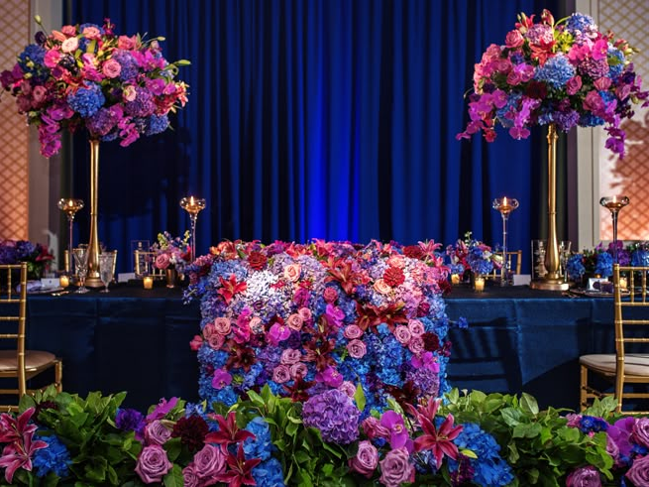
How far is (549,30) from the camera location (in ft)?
10.1

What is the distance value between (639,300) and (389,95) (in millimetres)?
3242

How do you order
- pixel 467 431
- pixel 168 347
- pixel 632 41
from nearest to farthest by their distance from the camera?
1. pixel 467 431
2. pixel 168 347
3. pixel 632 41

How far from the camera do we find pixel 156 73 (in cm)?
329

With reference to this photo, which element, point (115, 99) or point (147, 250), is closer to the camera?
point (115, 99)

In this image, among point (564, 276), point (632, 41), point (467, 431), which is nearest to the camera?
point (467, 431)

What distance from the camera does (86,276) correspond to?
3.30 metres

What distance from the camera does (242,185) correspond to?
5699 millimetres

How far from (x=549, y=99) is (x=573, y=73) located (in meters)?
0.17

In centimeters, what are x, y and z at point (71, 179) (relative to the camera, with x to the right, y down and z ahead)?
(-211, -54, 569)

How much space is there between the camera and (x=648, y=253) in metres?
3.13

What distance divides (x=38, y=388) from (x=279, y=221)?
2875 millimetres

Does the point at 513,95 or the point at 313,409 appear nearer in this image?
the point at 313,409

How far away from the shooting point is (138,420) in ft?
3.36

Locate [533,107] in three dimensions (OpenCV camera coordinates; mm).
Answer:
(943, -612, 3100)

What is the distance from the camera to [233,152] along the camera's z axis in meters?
5.60

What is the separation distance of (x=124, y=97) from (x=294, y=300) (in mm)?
1569

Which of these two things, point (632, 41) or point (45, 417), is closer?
point (45, 417)

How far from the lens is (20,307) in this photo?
2.78 meters

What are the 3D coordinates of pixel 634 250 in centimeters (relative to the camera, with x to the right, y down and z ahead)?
(146, 3, 324)

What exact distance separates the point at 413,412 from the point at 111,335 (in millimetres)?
2197

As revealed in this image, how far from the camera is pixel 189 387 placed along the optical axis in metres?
2.85

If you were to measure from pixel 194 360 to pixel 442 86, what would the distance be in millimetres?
3638
